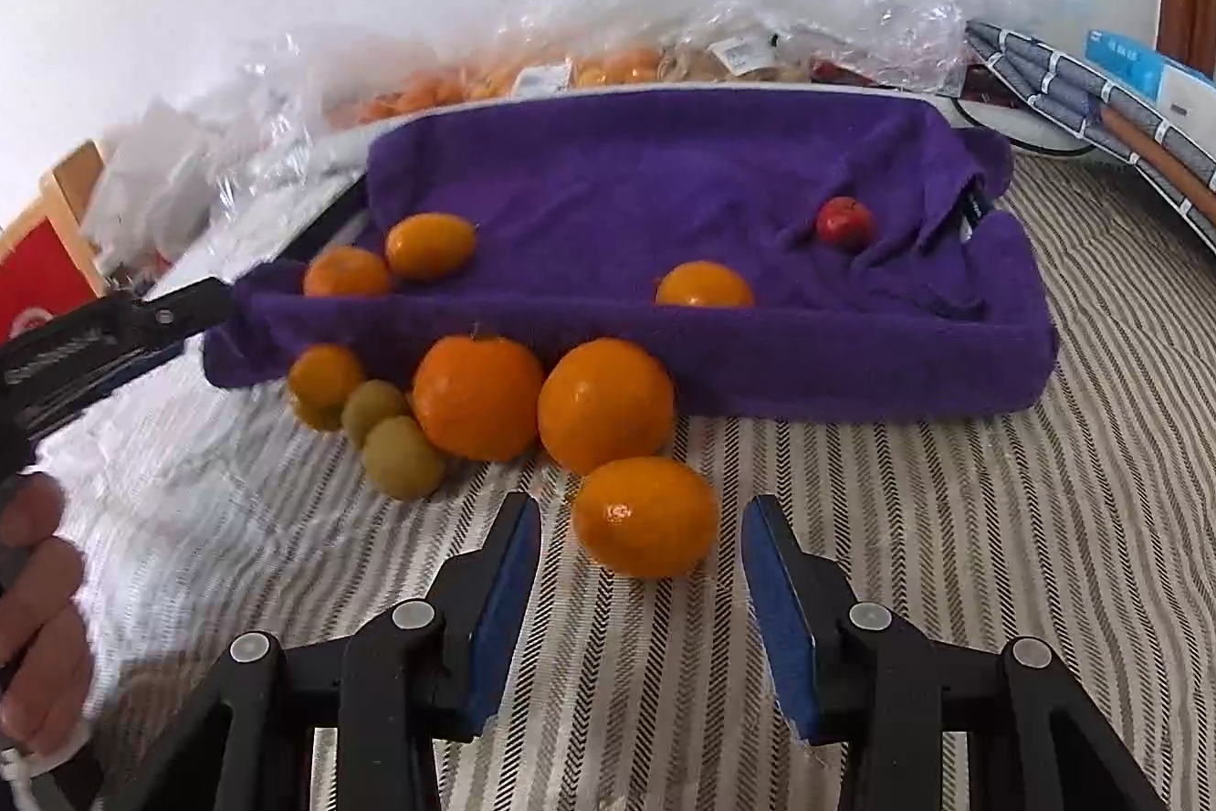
Input: If a cursor that belongs on the red fruit located at x=844, y=223 sat on the small orange located at x=646, y=516 instead, which way would it be off, left or right?
Output: Left.
Input: After turning the image a quarter turn counterclockwise, would the red fruit located at x=844, y=223 sit above or below the small orange located at x=646, y=516?
Output: Above.
